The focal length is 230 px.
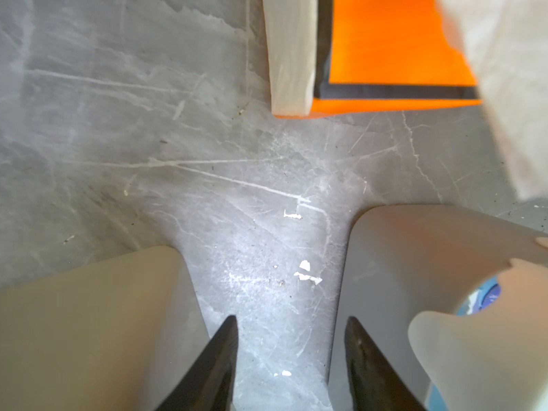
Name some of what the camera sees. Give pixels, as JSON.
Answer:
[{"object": "beige box", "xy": [82, 320]}]

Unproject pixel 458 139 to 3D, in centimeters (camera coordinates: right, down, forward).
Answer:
(14.2, -4.8, 16.6)

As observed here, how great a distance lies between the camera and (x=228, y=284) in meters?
0.163

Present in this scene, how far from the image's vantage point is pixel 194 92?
126 millimetres

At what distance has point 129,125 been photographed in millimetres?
125

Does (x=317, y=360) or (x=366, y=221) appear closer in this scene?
(x=366, y=221)

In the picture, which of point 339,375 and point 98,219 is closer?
point 98,219

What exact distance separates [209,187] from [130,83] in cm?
6.3

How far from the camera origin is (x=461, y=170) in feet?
0.572

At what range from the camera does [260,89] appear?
13.2cm

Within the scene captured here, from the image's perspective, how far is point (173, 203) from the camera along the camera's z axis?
14.1cm

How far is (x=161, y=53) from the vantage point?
119mm

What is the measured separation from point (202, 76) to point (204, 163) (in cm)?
4.4

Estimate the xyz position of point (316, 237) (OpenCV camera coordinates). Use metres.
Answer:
(0.031, 0.022, 0.166)

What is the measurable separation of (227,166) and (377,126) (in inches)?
4.07

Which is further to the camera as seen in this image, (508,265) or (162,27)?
(162,27)

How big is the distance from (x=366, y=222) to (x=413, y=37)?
0.114 m

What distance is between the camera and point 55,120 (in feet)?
0.391
